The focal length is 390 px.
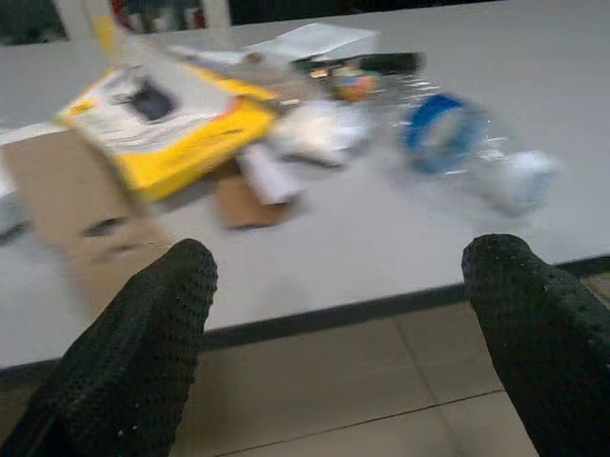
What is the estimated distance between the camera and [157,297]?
0.226ft

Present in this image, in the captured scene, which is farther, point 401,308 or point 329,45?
point 329,45

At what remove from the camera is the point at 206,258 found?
9.3 cm

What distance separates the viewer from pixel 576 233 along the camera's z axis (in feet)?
0.75

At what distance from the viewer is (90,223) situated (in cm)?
22.0

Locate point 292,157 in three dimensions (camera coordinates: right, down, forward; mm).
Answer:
(-13, -54, 292)

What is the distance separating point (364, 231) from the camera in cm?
23.2

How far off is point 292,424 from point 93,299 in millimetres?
727

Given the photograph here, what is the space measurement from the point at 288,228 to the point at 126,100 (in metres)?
0.19

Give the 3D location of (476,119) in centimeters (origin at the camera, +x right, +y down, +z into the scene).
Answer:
(10.9, -7.2, 25.1)

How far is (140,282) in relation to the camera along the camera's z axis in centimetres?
7.3

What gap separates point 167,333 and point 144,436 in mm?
17

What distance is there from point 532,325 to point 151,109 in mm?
300

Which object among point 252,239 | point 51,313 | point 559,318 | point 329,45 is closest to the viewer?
point 559,318

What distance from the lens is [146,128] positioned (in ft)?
0.89

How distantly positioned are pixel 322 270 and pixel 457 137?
13.6 cm

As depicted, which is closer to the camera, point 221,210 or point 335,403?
point 221,210

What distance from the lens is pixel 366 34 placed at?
0.47 m

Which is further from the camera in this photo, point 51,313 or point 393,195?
point 393,195

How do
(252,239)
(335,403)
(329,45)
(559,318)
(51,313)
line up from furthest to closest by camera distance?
(335,403) → (329,45) → (252,239) → (51,313) → (559,318)

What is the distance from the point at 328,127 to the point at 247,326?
0.520 ft

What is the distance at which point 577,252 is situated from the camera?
0.22 m

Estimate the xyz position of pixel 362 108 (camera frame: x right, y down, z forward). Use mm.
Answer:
(49, -113, 359)
